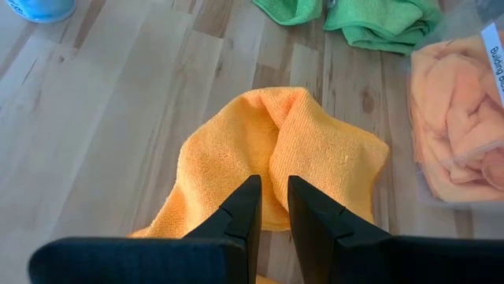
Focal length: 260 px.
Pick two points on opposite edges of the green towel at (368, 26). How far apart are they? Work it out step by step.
True size ≈ 16.1 cm
Endpoints: (324, 26), (434, 26)
Apparent size = 434 − 324 = 110 px
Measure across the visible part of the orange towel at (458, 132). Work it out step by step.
True size ≈ 19.2 cm
Endpoints: (449, 42), (466, 201)
Apparent size = √((466 − 449)² + (201 − 42)²) = 160 px
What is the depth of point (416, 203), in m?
0.298
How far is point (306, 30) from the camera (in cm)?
34.5
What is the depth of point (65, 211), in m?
0.204
